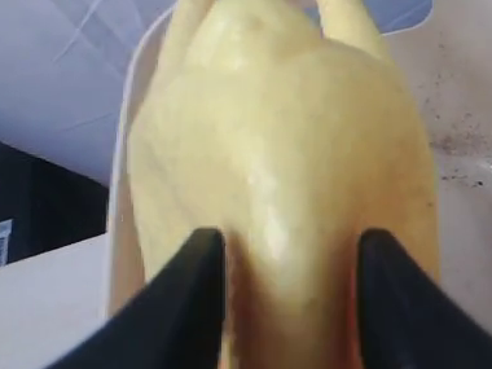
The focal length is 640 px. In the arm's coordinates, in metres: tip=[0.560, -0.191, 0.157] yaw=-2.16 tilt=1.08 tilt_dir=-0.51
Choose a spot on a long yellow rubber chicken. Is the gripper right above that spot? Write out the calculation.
Long yellow rubber chicken: pixel (279, 135)
Going straight down, the gripper lands at: (296, 273)
Offset right in the image: about 0.001 m
Offset up in the image: about 0.014 m
Image right, in the arm's axes = (cos(yaw), sin(yaw)) = (cos(-2.16), sin(-2.16)) = (-0.556, -0.831)
Image up, in the arm's axes = (-sin(yaw), cos(yaw)) = (0.831, -0.556)
Move = offset right * image right + offset up * image up = 0.001 * (-0.556, -0.831) + 0.014 * (0.831, -0.556) = (0.011, -0.009) m
Goal = tip + move = (0.560, -0.191) + (0.011, -0.009) = (0.571, -0.200) m
Distance to move = sqrt(0.011^2 + (-0.009)^2) = 0.014 m
Lined up (within 0.02 m)? 0.014 < 0.02, so yes
